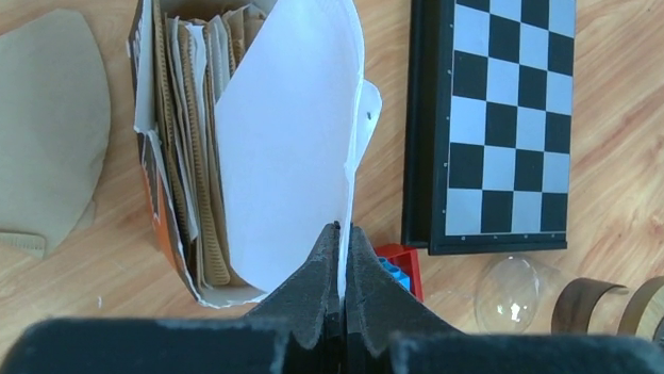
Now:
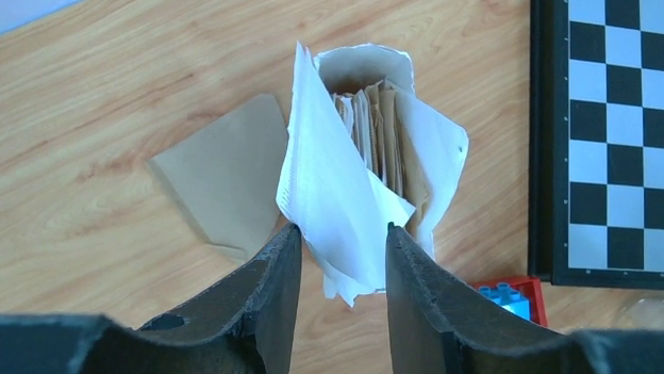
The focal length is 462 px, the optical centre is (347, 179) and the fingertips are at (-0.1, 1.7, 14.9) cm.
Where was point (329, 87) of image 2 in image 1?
[167, 7]
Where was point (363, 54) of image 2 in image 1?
out of view
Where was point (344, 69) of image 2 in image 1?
out of view
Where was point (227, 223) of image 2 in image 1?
[11, 198]
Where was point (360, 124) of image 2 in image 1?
[215, 65]
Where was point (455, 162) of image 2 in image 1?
[363, 131]
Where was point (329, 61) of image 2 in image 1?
out of view
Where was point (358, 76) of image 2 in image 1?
out of view
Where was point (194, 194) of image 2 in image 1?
out of view
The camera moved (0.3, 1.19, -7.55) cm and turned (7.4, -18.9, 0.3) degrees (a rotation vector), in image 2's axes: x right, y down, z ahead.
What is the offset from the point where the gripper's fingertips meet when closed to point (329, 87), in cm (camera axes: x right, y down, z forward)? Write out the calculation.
Match in image 1: (167, 7)
Lens distortion: small
With the camera's turn undone = (167, 7) rotated by (-7.4, 18.9, -0.3) degrees = (331, 82)
Disparity in y = 82 - 87 = -5 px, too small to triangulate
Estimated depth: about 28.2 cm
Right of the camera = (x - centre x) * depth / focal length = (329 - 347) * 28.2 / 462 = -1.1 cm
Down from the camera = (y - centre y) * depth / focal length = (87 - 179) * 28.2 / 462 = -5.6 cm
From the fingertips = (right, down, depth) - fingertips = (-1.1, -5.6, 28.2) - (-0.1, 1.7, 14.9) = (-1.0, -7.3, 13.3) cm
Between the fingers? no
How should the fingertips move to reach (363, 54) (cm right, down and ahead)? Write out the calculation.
Match in image 1: out of view, so can't triangulate
Estimated depth: about 27.8 cm
Right of the camera = (x - centre x) * depth / focal length = (363 - 347) * 27.8 / 462 = 1.0 cm
Down from the camera = (y - centre y) * depth / focal length = (54 - 179) * 27.8 / 462 = -7.5 cm
From the fingertips = (right, down, depth) - fingertips = (1.0, -7.5, 27.8) - (-0.1, 1.7, 14.9) = (1.1, -9.2, 12.9) cm
Between the fingers? no
